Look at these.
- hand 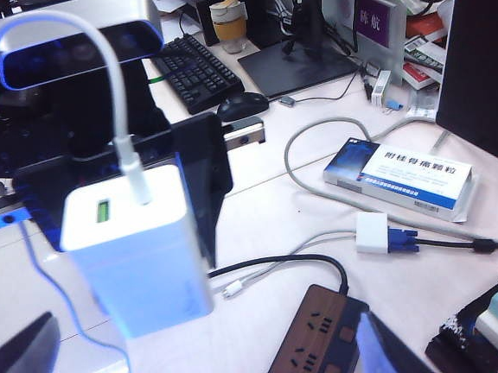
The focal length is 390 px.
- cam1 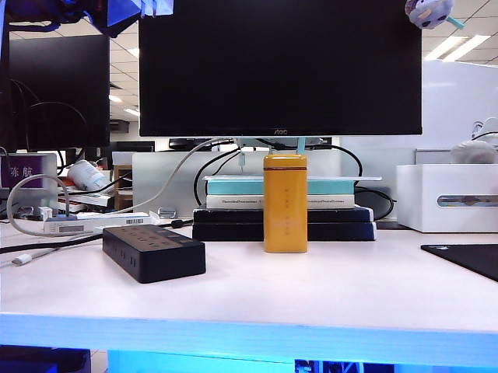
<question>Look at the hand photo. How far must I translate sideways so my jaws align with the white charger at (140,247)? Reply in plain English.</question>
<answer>30 millimeters left, approximately.</answer>
